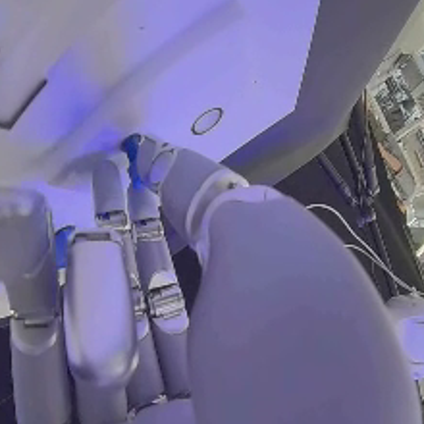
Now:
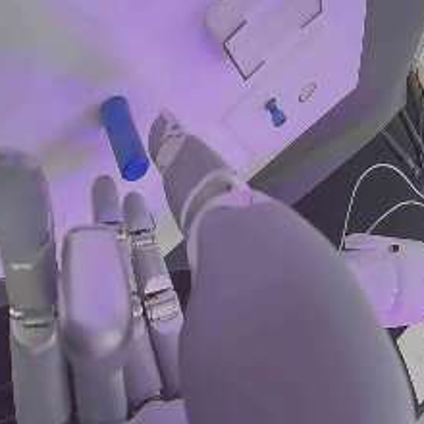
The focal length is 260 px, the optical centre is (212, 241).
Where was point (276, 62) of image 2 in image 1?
[126, 73]
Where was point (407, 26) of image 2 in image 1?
[375, 40]
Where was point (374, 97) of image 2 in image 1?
[316, 123]
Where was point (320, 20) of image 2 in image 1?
out of view
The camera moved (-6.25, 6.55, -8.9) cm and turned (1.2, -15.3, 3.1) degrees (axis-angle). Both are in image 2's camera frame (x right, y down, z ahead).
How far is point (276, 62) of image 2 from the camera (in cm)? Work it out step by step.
In image 1: (126, 73)
Lens distortion: too large to triangulate
Depth ≈ 18.6 cm
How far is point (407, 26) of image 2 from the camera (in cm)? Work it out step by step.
In image 1: (375, 40)
Lens distortion: too large to triangulate
Depth ≈ 23.5 cm
